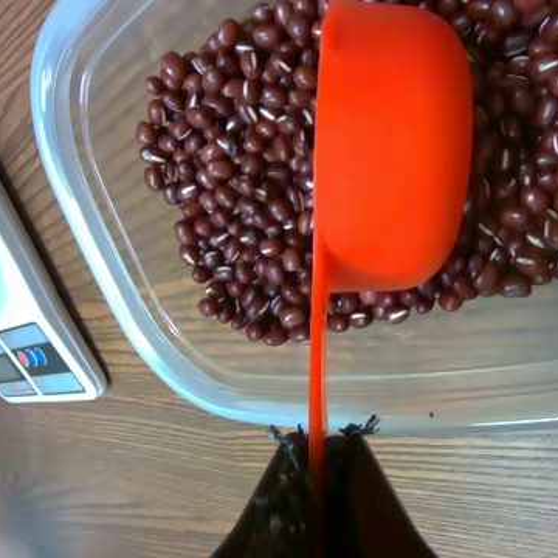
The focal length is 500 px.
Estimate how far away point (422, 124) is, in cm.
9.7
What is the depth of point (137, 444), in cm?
34.5
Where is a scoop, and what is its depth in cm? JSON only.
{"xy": [396, 93], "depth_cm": 9.7}
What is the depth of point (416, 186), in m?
0.099
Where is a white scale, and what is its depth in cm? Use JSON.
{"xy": [13, 327], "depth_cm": 32.5}
